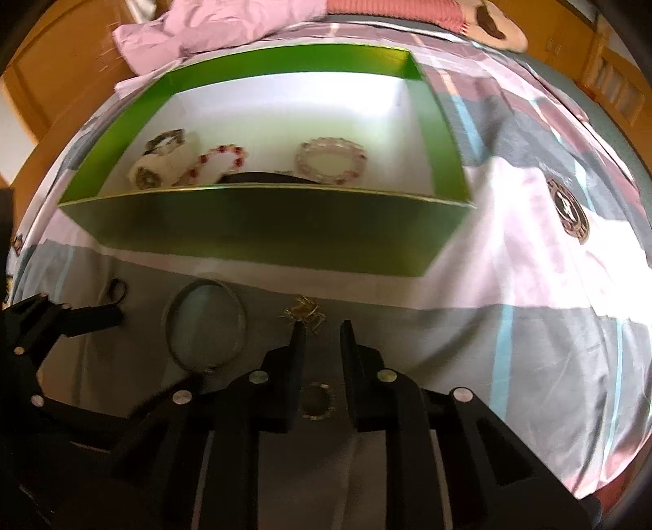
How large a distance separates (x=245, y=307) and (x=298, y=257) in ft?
0.144

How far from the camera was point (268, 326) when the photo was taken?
139mm

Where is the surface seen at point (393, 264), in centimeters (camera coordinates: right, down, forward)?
(3.9, -0.1, 13.5)

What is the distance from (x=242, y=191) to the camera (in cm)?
9.1

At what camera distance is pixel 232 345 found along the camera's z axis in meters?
0.135

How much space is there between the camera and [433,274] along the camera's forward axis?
0.479ft

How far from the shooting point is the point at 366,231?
0.355ft

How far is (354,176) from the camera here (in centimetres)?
17.9

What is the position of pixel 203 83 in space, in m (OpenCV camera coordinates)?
(-0.137, -0.210, 0.209)

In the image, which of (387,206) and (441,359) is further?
(441,359)

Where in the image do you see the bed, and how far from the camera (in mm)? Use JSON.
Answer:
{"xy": [529, 285], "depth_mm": 135}

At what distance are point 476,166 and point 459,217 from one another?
0.475 feet

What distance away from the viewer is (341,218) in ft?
0.334

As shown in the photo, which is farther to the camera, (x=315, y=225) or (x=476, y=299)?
(x=476, y=299)

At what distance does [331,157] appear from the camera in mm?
190

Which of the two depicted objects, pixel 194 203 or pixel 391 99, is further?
pixel 391 99

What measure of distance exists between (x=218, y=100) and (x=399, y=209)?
0.891 feet

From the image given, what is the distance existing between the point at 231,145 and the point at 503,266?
0.250 meters

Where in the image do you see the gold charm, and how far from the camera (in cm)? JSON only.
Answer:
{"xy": [303, 312], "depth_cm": 14.1}
